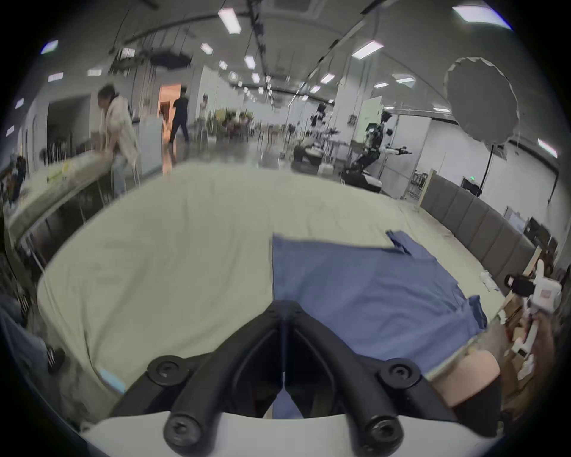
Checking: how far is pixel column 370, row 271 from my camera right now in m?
0.392 meters
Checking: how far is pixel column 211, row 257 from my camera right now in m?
0.348 meters
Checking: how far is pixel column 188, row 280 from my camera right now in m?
0.285 meters
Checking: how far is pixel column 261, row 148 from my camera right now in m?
5.047 meters
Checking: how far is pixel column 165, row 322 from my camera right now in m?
0.203 meters
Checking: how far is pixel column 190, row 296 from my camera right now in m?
0.259 meters
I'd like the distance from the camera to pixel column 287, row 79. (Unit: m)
5.589 meters
